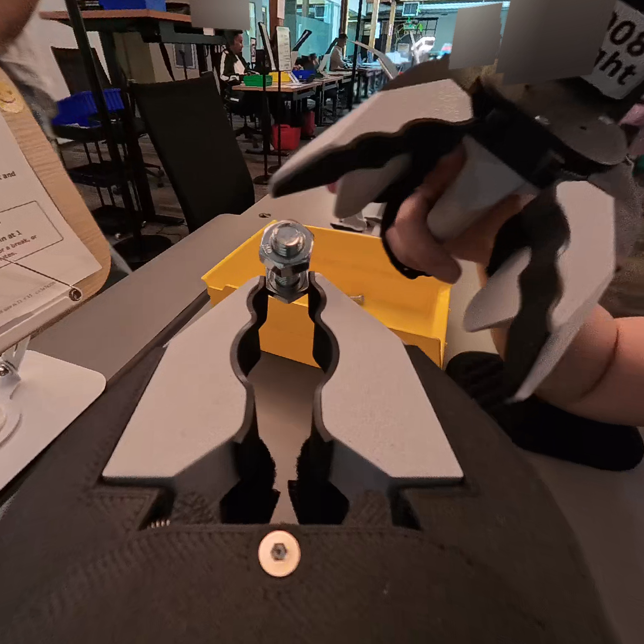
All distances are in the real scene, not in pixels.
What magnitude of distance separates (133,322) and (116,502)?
1.662 ft

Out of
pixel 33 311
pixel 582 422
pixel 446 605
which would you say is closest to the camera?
pixel 446 605

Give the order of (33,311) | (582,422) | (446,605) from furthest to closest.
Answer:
(582,422), (33,311), (446,605)

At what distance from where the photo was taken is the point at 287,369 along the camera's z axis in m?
0.447

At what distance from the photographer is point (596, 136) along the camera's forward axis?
0.161m

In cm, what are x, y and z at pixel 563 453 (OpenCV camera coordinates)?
(23.5, 12.8, 37.7)

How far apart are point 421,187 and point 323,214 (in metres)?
0.782

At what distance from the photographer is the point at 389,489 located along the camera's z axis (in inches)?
2.58

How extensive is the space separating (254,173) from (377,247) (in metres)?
3.495

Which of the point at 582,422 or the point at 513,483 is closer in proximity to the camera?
the point at 513,483

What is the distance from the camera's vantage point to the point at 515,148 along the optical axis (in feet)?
0.532

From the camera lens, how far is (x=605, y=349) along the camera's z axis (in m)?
0.369

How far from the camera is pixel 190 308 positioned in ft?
1.754

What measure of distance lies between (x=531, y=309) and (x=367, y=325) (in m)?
0.058

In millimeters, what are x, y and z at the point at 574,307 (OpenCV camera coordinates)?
(77, -5, 116)

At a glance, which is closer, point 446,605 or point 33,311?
point 446,605

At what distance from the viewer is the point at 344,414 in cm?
7.7

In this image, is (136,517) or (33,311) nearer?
(136,517)

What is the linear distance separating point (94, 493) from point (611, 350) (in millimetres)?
450

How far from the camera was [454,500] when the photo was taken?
64 millimetres

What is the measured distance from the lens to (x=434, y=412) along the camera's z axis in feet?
0.261

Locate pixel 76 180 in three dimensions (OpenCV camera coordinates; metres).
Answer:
(-1.557, -0.902, 2.044)

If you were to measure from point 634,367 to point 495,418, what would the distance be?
130mm
